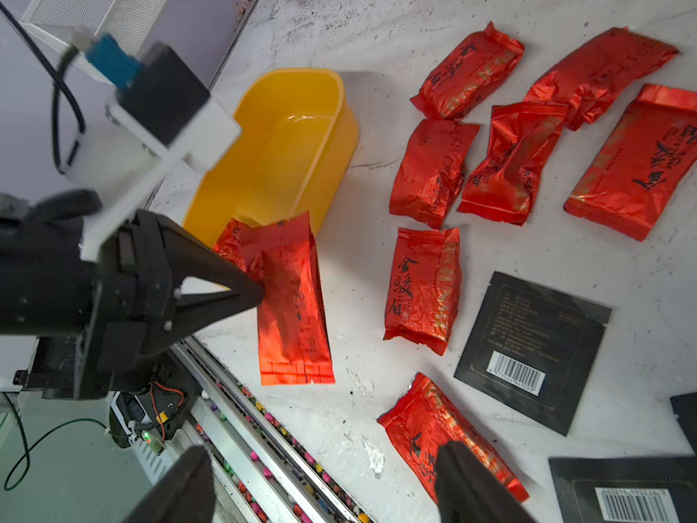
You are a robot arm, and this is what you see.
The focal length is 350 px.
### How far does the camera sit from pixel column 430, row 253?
Its depth is about 31.4 cm.

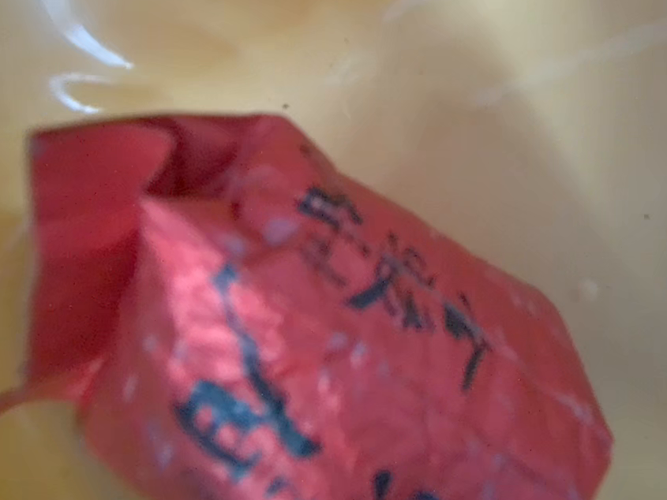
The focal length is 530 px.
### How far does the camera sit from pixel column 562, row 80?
Its depth is about 9.7 cm.

